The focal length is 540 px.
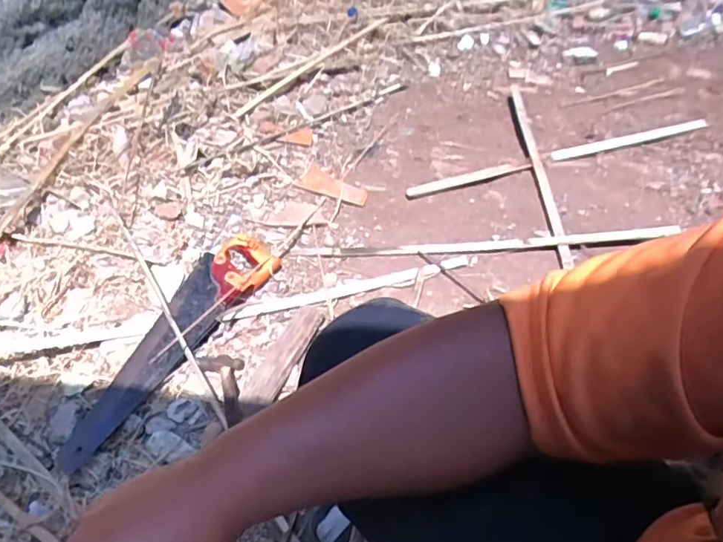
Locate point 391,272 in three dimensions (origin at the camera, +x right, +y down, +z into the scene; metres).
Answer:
(0.055, 0.003, 1.005)

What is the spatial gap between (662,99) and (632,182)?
1.180ft

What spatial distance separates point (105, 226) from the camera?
104.1 centimetres

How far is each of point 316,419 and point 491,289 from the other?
0.708 metres

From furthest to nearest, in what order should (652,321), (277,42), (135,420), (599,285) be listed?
(277,42), (135,420), (599,285), (652,321)

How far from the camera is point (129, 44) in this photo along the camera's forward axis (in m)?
1.580

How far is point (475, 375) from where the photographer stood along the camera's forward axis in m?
0.332

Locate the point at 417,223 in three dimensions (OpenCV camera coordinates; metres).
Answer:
(0.111, -0.096, 1.098)

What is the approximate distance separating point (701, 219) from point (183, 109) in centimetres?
113.3

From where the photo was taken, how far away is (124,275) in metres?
0.978

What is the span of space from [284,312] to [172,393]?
0.774ft

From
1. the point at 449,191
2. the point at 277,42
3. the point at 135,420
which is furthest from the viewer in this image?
the point at 277,42

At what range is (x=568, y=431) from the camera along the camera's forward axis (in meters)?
0.324

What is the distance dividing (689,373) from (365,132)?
3.684 ft

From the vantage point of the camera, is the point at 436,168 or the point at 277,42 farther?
the point at 277,42

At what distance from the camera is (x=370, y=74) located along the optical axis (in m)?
1.466

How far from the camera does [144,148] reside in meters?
1.211

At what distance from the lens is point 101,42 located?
153.1cm

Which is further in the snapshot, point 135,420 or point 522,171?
point 522,171

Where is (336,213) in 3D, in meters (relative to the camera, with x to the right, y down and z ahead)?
(-0.053, -0.122, 1.137)

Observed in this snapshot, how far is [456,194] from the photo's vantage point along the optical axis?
115.4 cm

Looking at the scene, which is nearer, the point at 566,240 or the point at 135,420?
the point at 135,420

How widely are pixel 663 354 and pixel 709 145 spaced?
3.896 feet
